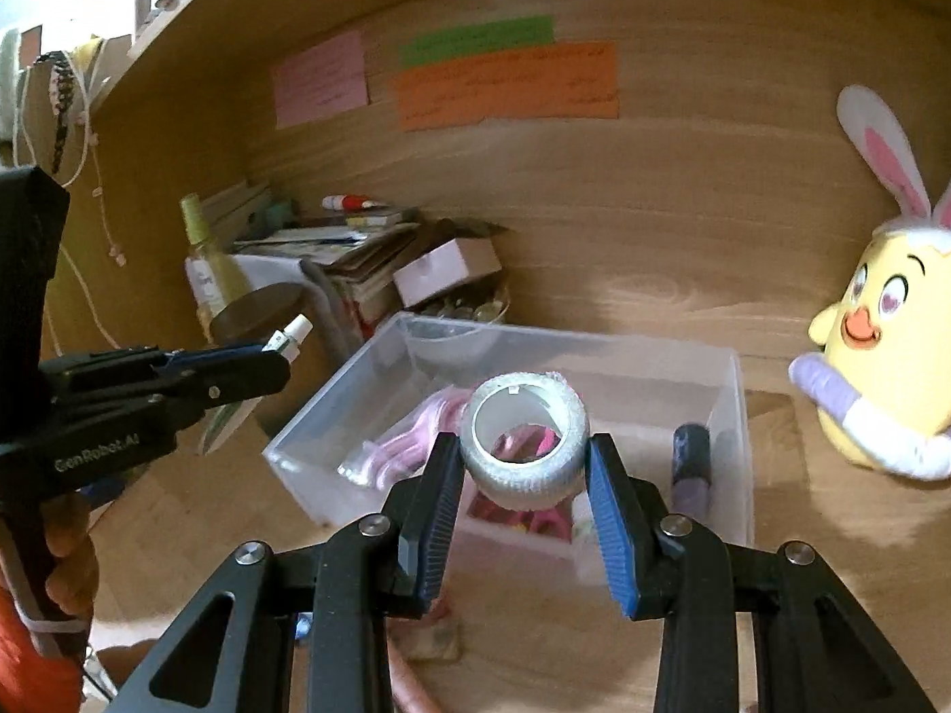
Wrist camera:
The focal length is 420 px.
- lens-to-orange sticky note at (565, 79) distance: 11 inches.
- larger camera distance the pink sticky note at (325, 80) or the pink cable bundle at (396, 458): The pink sticky note.
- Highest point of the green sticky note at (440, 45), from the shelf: 12 inches.
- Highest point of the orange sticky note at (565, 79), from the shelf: 11 inches.
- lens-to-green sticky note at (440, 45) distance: 12 inches.
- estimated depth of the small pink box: 13 inches.
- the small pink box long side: 4 inches.
